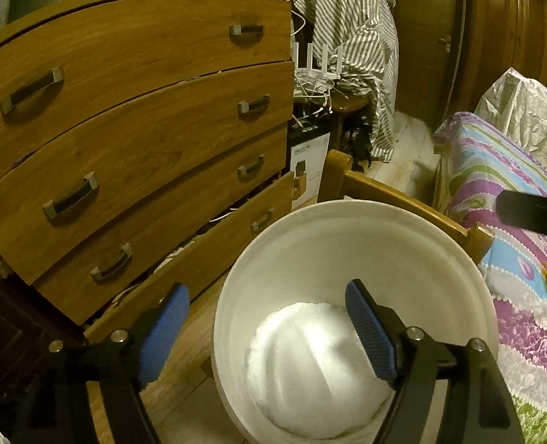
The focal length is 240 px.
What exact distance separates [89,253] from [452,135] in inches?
43.11

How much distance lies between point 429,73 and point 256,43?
2148mm

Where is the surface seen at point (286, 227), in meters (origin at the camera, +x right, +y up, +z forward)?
(0.011, -0.005, 0.211)

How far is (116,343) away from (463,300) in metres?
0.255

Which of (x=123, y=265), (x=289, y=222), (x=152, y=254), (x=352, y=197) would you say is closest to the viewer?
(x=289, y=222)

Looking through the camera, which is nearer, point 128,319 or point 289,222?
point 289,222

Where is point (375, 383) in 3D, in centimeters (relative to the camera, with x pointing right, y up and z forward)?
(13.0, -20.3, 23.9)

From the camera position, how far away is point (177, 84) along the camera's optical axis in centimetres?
34.2

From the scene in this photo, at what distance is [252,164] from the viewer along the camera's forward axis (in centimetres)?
62.6

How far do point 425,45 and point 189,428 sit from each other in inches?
112.53

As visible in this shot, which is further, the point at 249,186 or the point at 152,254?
the point at 249,186

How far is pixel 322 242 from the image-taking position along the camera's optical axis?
0.805 ft

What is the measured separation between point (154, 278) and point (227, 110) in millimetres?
395

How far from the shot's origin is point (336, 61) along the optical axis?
863mm

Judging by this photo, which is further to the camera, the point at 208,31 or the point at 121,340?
the point at 208,31

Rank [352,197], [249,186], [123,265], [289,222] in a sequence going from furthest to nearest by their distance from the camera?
[249,186]
[123,265]
[352,197]
[289,222]

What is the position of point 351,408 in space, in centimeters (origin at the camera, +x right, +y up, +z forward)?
(9.4, -22.1, 21.5)

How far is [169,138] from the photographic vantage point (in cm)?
38.1

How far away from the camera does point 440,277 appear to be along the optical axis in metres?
0.199

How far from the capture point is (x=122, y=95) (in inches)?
10.87

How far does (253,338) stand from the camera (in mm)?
252

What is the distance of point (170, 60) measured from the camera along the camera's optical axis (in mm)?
307

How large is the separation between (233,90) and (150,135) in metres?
0.199
